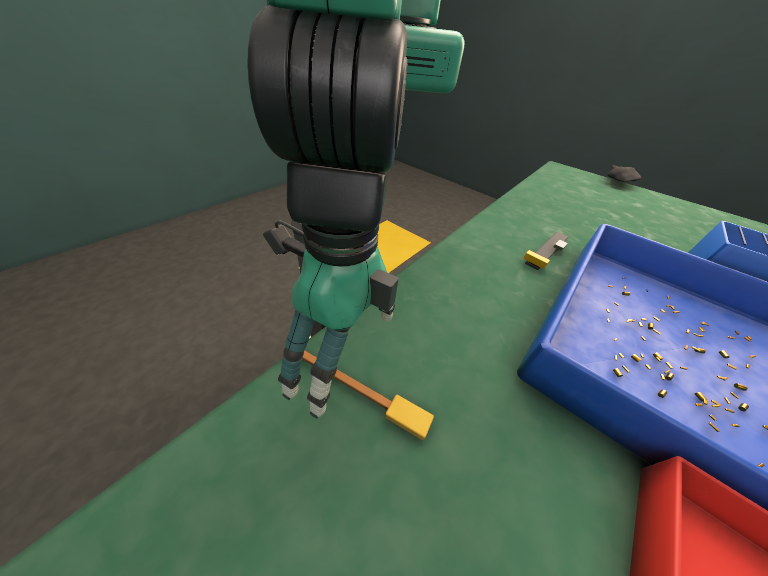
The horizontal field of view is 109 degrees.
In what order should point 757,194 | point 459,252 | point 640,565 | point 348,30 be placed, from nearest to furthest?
point 348,30 < point 640,565 < point 459,252 < point 757,194

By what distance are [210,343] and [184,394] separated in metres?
0.240

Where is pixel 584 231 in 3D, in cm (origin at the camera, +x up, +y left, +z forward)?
(17.0, -60.2, 82.1)

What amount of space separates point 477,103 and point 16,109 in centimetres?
282.8

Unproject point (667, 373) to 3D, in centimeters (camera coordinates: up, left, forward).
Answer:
(-14.4, -47.9, 46.2)

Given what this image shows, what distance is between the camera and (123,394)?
3.478 ft

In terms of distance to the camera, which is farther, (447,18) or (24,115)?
(447,18)

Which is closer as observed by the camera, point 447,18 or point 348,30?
point 348,30

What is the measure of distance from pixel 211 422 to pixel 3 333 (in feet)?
5.487

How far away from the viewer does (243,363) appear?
3.920 feet

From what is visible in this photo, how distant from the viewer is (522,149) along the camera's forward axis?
2.305 metres

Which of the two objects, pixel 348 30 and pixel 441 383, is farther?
pixel 441 383

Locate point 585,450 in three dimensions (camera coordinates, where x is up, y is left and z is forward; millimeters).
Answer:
(-222, -275, 373)

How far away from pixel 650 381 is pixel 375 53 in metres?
0.605

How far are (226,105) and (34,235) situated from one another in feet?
4.316

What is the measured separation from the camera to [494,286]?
604 millimetres

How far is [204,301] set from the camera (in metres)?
1.426

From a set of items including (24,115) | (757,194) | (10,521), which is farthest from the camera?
(757,194)

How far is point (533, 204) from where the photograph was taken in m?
0.928

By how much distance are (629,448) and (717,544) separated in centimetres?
10.4

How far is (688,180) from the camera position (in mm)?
1787

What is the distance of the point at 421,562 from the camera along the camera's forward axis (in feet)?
0.923

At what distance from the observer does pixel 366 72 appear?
0.123 metres
